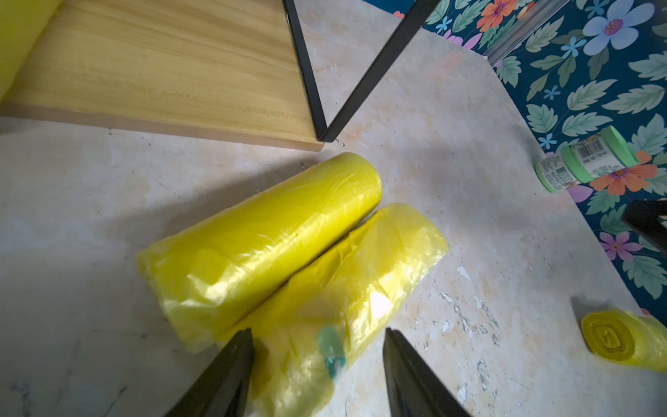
range to the spot at (152, 326):
117 mm.
range offset the spot at (557, 139) behind the spot at (497, 343):
338 mm.
camera distance difference the spot at (254, 86) vs the spot at (248, 244):
87 mm.
